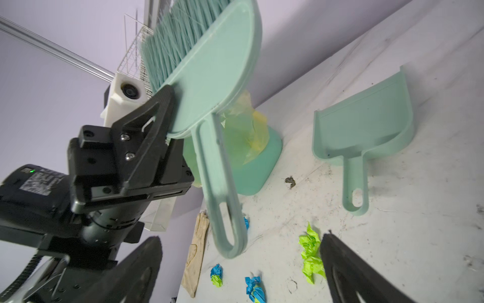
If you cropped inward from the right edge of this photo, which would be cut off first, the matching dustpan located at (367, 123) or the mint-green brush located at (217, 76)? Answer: the matching dustpan
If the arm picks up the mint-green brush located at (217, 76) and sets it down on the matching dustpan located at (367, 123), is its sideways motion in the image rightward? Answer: yes
